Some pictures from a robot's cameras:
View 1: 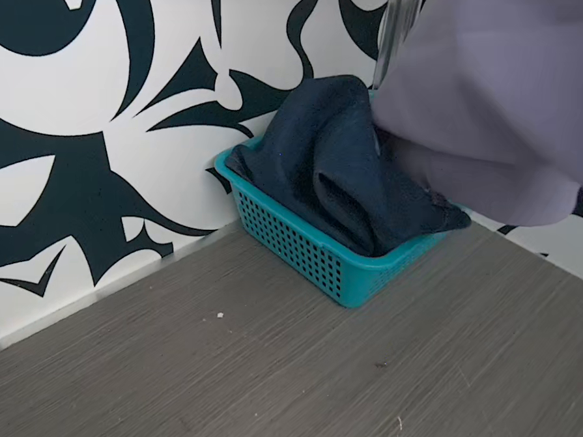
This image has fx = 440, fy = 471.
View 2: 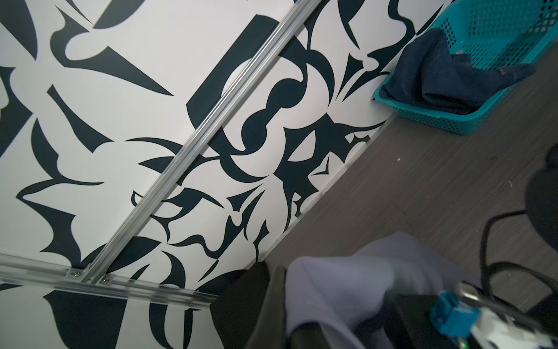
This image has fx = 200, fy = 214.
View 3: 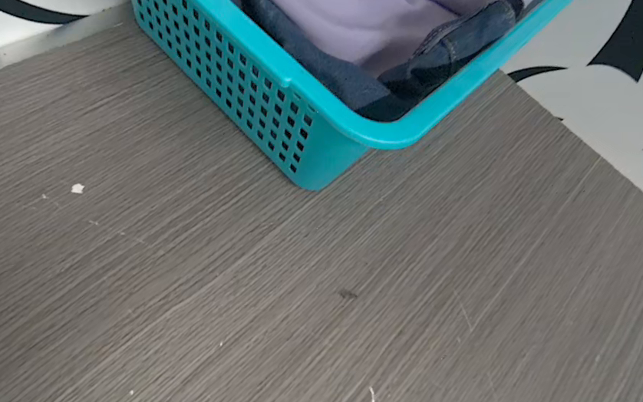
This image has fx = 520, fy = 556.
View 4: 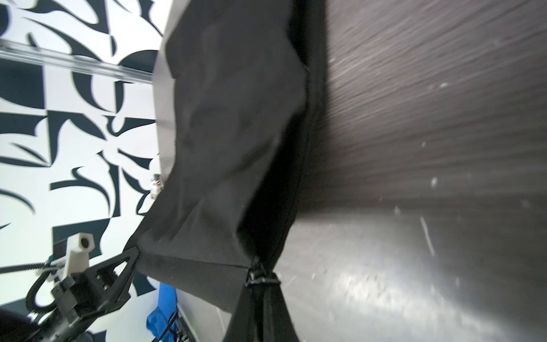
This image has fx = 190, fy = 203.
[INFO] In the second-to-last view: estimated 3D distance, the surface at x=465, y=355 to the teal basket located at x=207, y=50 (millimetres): 244
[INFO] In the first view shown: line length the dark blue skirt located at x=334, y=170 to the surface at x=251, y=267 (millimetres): 212
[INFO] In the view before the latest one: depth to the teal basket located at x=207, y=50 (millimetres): 325
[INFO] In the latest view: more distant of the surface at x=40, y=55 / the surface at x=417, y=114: surface at x=40, y=55
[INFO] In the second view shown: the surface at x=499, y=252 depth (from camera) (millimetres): 343
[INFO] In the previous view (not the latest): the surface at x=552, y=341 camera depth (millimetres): 372
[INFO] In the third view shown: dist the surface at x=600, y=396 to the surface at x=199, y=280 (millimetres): 267
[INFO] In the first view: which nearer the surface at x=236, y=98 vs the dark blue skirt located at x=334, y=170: dark blue skirt located at x=334, y=170
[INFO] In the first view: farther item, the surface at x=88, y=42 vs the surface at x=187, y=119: surface at x=187, y=119
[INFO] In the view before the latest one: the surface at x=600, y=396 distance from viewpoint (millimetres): 362
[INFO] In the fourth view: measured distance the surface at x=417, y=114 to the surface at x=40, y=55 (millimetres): 925
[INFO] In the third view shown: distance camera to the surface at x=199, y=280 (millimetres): 301
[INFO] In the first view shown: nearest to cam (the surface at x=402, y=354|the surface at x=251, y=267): surface at x=402, y=354
